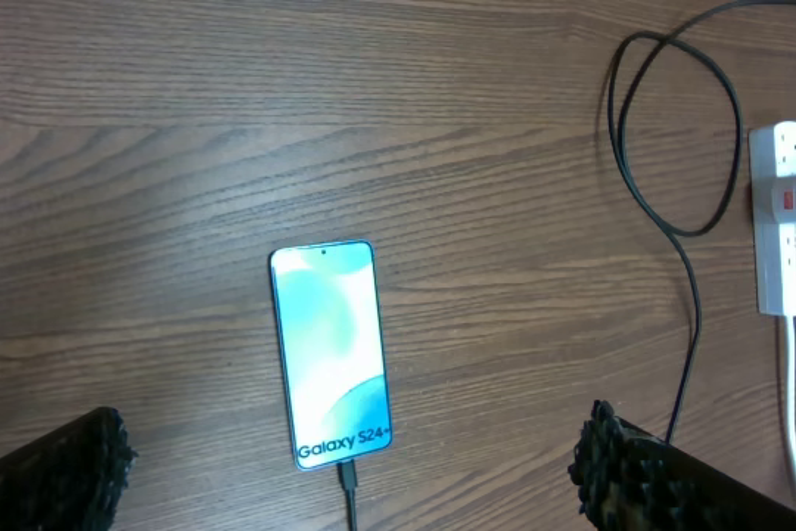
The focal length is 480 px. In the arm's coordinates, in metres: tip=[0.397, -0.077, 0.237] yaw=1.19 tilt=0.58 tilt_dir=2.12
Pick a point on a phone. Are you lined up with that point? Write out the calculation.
Phone: at (322, 273)
Spot straight below the gripper: (226, 313)
Gap right in the picture ≈ 0.064 m
Gap up in the picture ≈ 0.028 m
Picture right, in the arm's axes = (cos(yaw), sin(yaw)) = (cos(1.19), sin(1.19)) = (0.372, 0.928)
Picture up, in the arm's axes = (-sin(yaw), cos(yaw)) = (-0.928, 0.372)
Move = gap right * picture right + gap up * picture up = 0.064 * (0.372, 0.928) + 0.028 * (-0.928, 0.372) = (-0.002, 0.070) m
Target = tip + move = (0.397, -0.077) + (-0.002, 0.070) = (0.395, -0.007) m
Length of the move = sqrt((-0.002)^2 + 0.070^2) = 0.070 m
Lined up (within 0.02 m)? 0.070 >= 0.02, so no
